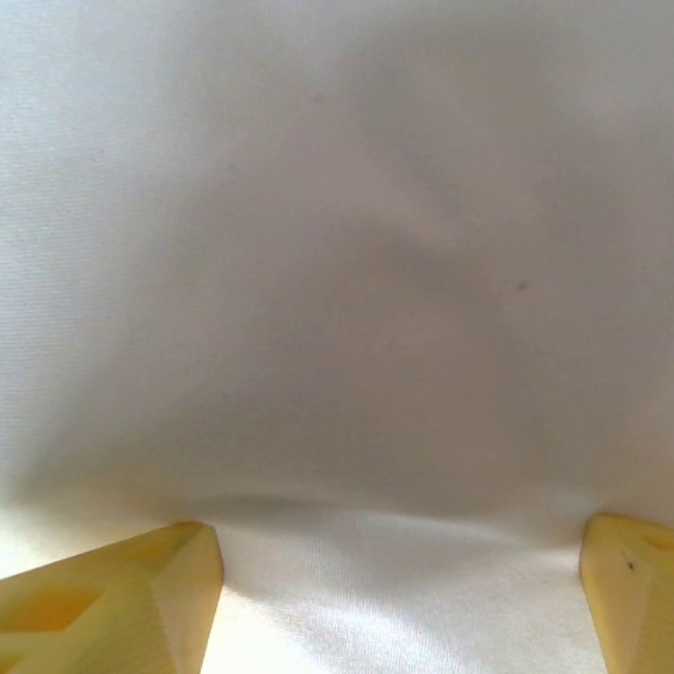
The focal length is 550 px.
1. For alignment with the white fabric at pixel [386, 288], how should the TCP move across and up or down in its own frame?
0.1 in to the left and 1.7 in up
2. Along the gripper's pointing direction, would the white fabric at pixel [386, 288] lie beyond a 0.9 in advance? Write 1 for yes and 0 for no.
0
